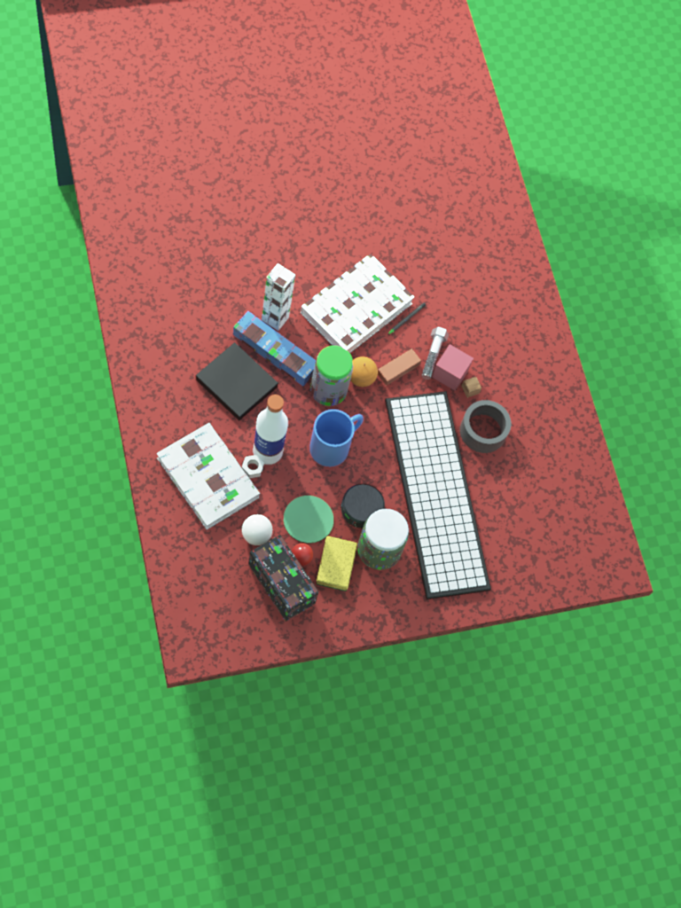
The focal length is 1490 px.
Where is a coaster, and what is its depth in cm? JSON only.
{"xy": [308, 519], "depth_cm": 294.6}
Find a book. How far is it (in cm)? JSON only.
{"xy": [356, 304], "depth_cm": 311.8}
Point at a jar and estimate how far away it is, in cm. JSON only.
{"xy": [332, 376], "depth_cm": 293.2}
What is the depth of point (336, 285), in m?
3.13
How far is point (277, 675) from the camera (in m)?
3.65
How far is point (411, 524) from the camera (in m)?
2.96
